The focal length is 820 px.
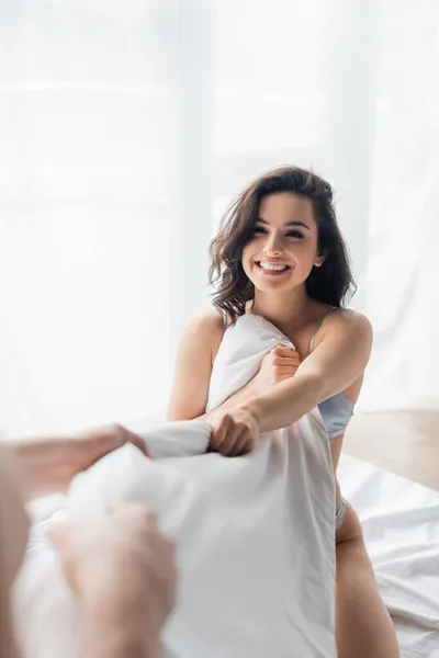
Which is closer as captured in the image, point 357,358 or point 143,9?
point 357,358

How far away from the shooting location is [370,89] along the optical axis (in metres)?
2.64

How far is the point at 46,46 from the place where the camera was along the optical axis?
212 centimetres

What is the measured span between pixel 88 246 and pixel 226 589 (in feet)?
5.10

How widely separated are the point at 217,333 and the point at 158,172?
1.04 meters

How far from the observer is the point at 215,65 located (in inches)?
99.3

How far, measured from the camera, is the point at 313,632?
1.03 m

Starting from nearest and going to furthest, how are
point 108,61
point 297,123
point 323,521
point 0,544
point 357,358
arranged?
point 0,544 < point 323,521 < point 357,358 < point 108,61 < point 297,123

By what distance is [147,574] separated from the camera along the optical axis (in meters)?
0.75

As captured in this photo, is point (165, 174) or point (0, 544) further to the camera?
point (165, 174)

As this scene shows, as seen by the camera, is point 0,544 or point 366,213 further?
point 366,213

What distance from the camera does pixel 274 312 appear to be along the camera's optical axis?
1557 mm

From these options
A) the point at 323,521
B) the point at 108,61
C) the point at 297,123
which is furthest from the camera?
the point at 297,123

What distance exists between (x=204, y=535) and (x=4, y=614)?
0.52m

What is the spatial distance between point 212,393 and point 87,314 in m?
0.99

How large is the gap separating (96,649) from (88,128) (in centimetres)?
179

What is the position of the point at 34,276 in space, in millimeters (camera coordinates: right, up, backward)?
(-508, 143, -2244)

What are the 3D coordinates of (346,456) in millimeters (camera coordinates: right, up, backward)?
(343, -346, -2213)

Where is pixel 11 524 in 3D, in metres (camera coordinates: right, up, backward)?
(-0.13, -0.12, -0.49)

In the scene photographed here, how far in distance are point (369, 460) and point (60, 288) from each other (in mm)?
1046

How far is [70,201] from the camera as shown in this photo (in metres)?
2.28

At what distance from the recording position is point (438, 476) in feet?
7.70

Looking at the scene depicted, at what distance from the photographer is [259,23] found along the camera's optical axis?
253cm
